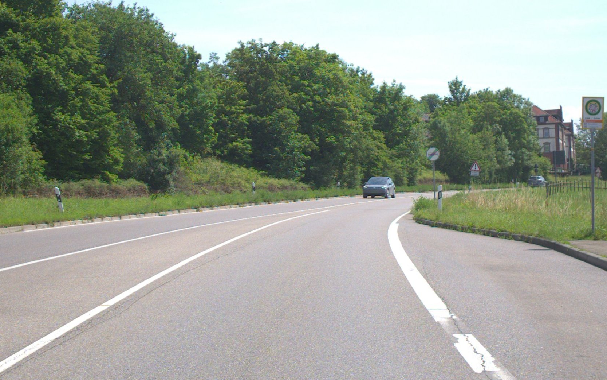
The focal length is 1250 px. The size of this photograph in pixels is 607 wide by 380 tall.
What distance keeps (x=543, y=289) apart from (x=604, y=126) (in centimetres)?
1039

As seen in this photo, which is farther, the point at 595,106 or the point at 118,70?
the point at 118,70

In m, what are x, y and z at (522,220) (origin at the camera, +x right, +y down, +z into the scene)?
(5.85, 0.80, 33.43)

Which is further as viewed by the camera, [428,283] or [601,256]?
[601,256]

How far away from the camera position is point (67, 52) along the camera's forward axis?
60322 mm

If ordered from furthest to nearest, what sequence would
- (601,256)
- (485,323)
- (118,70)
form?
(118,70)
(601,256)
(485,323)

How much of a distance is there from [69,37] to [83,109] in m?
3.57

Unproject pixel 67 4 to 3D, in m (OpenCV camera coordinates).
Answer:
(-11.63, -9.05, 61.30)

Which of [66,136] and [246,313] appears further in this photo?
[66,136]

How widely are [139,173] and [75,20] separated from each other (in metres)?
11.7

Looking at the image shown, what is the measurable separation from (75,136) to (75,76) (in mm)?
3517

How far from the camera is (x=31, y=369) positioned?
388 inches

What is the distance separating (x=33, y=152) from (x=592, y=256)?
104 ft

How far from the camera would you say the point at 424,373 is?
9818 mm

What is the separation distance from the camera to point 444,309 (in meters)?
14.4

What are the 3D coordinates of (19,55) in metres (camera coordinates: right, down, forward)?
(-12.90, -6.08, 56.59)

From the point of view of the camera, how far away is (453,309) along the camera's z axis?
47.3ft

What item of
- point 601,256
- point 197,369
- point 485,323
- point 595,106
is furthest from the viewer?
point 595,106

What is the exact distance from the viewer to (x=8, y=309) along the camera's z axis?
47.0ft

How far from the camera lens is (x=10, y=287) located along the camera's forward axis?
17.1 meters

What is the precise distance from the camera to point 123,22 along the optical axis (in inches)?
2645

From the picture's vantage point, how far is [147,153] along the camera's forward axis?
7041cm

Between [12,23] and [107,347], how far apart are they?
50.5 metres
